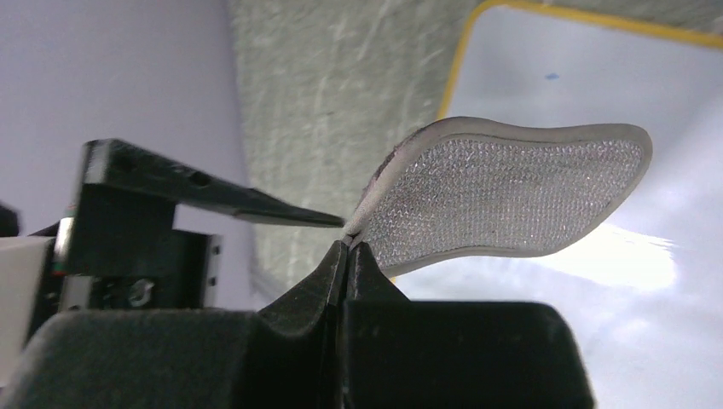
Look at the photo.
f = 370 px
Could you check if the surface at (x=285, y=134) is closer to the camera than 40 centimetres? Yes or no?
No
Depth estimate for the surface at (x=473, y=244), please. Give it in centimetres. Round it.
18 centimetres
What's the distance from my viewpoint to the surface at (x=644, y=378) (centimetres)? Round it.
25 centimetres
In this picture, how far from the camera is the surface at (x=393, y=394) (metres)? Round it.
0.03 metres
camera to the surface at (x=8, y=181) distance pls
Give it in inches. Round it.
18 inches
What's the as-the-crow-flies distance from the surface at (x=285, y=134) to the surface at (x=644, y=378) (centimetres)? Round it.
48 centimetres
